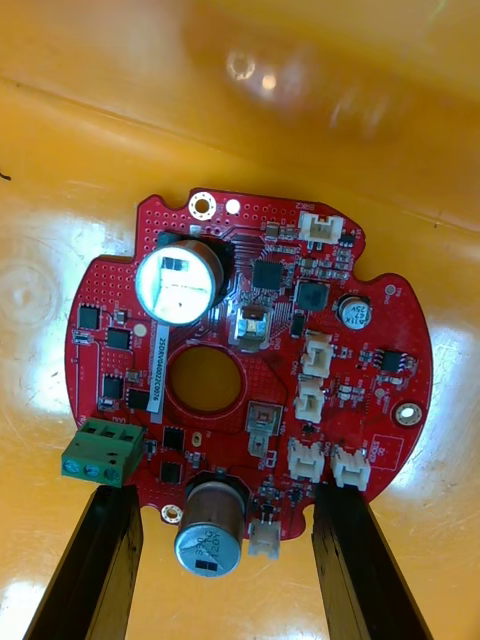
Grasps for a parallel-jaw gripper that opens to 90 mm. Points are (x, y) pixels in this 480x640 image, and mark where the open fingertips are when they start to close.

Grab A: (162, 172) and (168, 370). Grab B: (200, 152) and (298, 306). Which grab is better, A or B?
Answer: A

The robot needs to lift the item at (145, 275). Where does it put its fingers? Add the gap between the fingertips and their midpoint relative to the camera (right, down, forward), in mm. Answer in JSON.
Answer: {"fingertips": [[136, 204], [238, 345]], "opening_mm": 39, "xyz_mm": [-9, -7, 88]}

